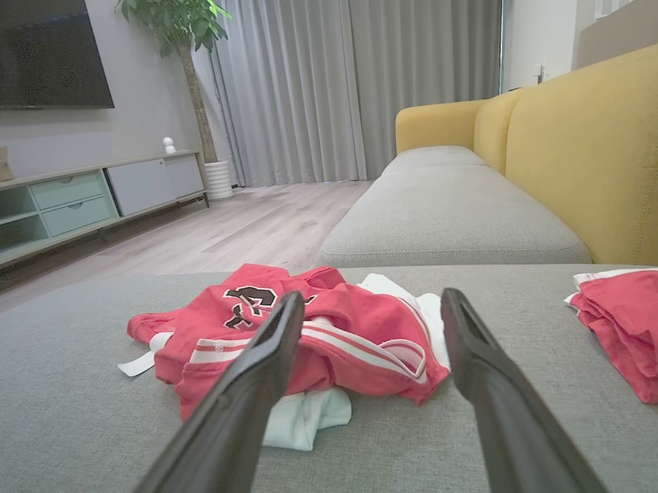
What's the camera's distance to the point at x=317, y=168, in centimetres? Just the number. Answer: 390.4
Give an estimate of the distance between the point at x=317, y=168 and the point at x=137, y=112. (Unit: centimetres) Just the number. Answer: 170.3
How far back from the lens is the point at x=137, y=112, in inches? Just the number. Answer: 117.0
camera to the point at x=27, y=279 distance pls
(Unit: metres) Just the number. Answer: 1.913
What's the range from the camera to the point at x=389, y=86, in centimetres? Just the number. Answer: 346.0
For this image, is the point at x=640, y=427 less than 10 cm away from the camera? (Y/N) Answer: N.
